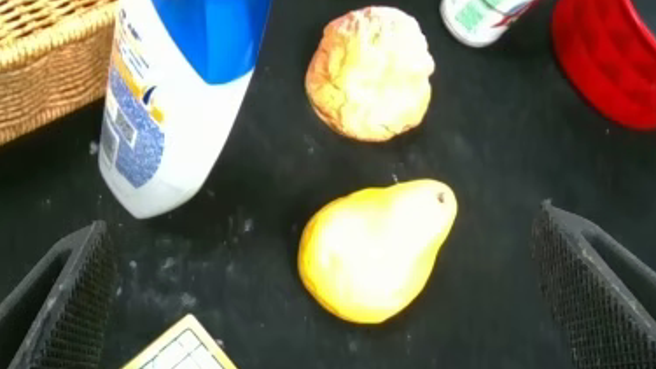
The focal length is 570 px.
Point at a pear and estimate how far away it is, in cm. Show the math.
Location: (375, 236)
Endpoints: (338, 314), (398, 184)
Span in the image = sqrt((398 - 338)^2 + (314 - 184)^2) = 143 px
Actual span ≈ 7.3 cm
Distance = focal length * actual span / span in the image = 570 * 7.3 / 143 = 29.1 cm
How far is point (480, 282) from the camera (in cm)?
35.2
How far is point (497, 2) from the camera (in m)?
0.380
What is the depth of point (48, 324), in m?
0.088
